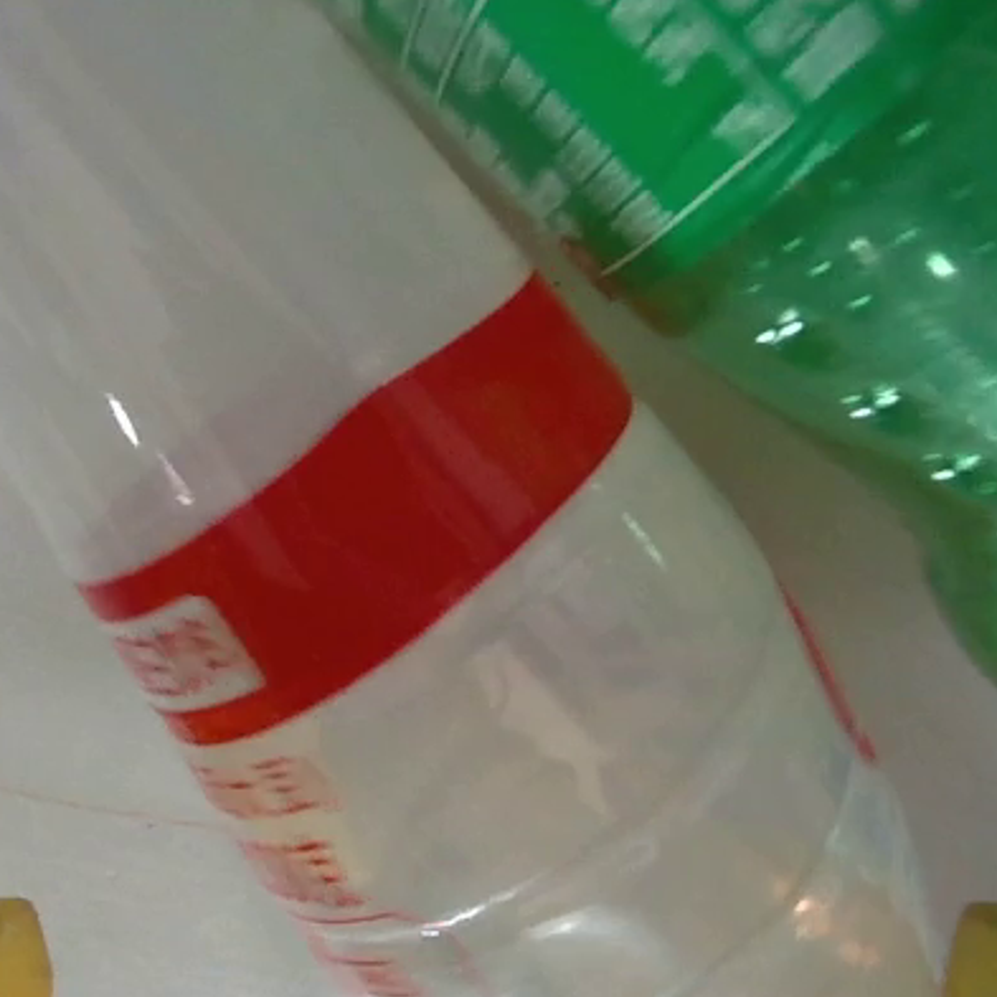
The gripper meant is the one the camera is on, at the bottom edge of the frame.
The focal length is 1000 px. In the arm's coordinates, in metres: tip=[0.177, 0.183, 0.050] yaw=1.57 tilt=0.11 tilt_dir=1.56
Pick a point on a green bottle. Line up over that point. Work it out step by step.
Green bottle: pixel (947, 318)
Spot straight below the gripper: (467, 730)
Error right in the image ≈ 0.021 m
Error up in the image ≈ 0.062 m
Image right, in the arm's axes = (cos(yaw), sin(yaw)) = (cos(1.57), sin(1.57)) = (0.001, 1.000)
Image up, in the arm's axes = (-sin(yaw), cos(yaw)) = (-1.000, 0.001)
Move = error right × image right + error up × image up = 0.021 × (0.001, 1.000) + 0.062 × (-1.000, 0.001) = (-0.062, 0.021) m
Target = tip + move = (0.177, 0.183) + (-0.062, 0.021) = (0.115, 0.204) m
Distance to move = √((-0.062)² + 0.021²) = 0.065 m
Lined up to begin with (within 0.02 m)? 0.065 ≥ 0.02, so no
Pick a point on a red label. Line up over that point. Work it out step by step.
Red label: pixel (414, 518)
Spot straight below the gripper: (467, 730)
Error right in the image ≈ -0.007 m
Error up in the image ≈ 0.047 m
Image right, in the arm's axes = (cos(yaw), sin(yaw)) = (cos(1.57), sin(1.57)) = (0.001, 1.000)
Image up, in the arm's axes = (-sin(yaw), cos(yaw)) = (-1.000, 0.001)
Move = error right × image right + error up × image up = -0.007 × (0.001, 1.000) + 0.047 × (-1.000, 0.001) = (-0.047, -0.007) m
Target = tip + move = (0.177, 0.183) + (-0.047, -0.007) = (0.130, 0.176) m
Distance to move = √((-0.047)² + (-0.007)²) = 0.048 m
Lined up to begin with (within 0.02 m)? 0.048 ≥ 0.02, so no
